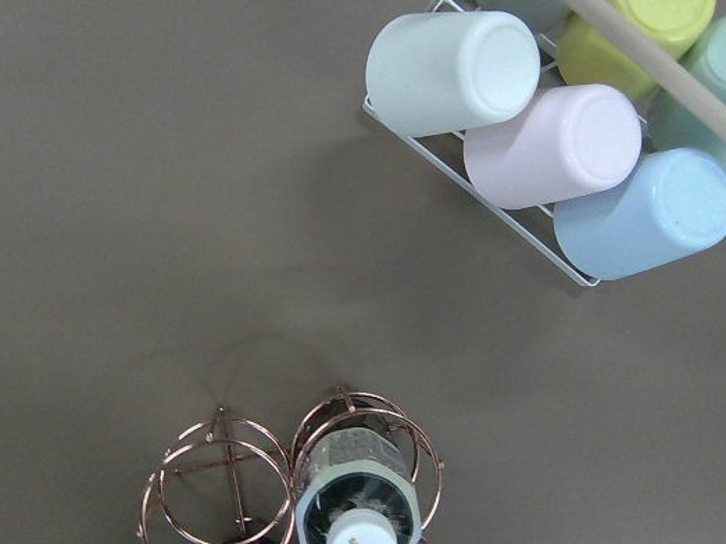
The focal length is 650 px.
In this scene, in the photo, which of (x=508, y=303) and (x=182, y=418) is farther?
(x=508, y=303)

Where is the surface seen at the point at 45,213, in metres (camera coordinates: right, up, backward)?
(-0.238, 0.044, -0.477)

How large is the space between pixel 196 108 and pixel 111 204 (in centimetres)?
9.7

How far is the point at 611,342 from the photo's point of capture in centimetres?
50.7

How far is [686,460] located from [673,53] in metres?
0.32

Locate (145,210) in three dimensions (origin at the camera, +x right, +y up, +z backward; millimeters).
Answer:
(-165, 47, -484)

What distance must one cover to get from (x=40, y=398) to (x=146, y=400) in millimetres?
76

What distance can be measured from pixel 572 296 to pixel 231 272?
0.867 feet

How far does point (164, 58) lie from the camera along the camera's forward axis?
19.58 inches

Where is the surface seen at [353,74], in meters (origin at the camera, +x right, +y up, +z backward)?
(-0.008, 0.155, -0.506)

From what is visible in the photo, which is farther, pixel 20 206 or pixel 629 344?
pixel 629 344

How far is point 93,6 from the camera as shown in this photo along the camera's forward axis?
0.50 metres

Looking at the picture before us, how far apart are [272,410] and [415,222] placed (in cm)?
17.9

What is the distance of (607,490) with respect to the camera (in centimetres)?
49.5

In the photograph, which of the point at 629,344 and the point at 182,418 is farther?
the point at 629,344

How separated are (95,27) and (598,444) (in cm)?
50.4

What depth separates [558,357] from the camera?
0.50 meters

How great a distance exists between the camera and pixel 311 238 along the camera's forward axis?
19.43 inches

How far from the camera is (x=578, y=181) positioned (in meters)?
0.32

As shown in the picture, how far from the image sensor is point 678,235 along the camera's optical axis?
317 mm

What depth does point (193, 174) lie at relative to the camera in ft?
1.61
